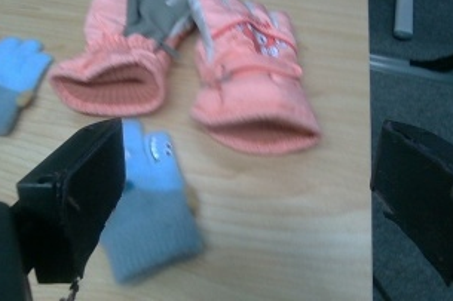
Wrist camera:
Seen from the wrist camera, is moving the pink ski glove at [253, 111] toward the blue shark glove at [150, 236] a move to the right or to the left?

left

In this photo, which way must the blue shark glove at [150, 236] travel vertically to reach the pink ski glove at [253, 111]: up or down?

up

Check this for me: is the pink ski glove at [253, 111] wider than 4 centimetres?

yes

